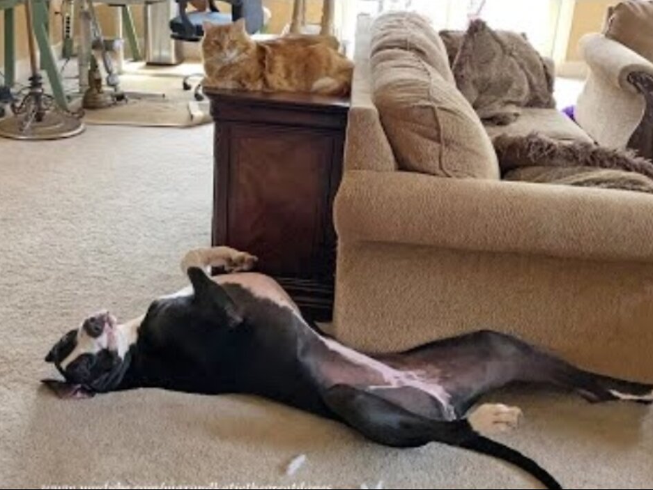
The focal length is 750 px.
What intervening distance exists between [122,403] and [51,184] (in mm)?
1739

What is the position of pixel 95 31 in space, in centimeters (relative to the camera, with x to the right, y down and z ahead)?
(-150, -138, 482)

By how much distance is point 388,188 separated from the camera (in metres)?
1.68

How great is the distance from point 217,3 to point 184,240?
11.0 feet

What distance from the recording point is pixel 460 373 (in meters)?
1.81

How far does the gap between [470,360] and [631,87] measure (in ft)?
6.74

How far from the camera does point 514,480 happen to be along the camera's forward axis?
1.57 m

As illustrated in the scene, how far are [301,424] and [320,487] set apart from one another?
207mm

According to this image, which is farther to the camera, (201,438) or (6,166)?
(6,166)

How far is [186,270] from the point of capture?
1917 millimetres

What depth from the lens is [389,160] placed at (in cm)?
175

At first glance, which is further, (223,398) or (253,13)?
(253,13)

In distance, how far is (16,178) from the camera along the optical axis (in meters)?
3.24

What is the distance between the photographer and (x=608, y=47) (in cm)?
363

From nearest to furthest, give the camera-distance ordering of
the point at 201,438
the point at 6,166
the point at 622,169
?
1. the point at 201,438
2. the point at 622,169
3. the point at 6,166

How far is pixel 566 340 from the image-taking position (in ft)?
6.03

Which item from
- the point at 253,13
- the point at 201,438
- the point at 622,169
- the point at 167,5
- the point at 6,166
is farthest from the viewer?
the point at 167,5

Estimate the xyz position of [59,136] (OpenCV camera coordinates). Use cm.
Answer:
(-139, -56, 386)

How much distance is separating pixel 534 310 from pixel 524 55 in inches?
72.5

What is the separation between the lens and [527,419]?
5.88 ft

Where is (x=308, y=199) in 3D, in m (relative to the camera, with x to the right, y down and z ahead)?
(-0.05, -0.13, 2.13)

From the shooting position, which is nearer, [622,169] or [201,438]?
[201,438]

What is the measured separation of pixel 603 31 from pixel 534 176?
244 centimetres
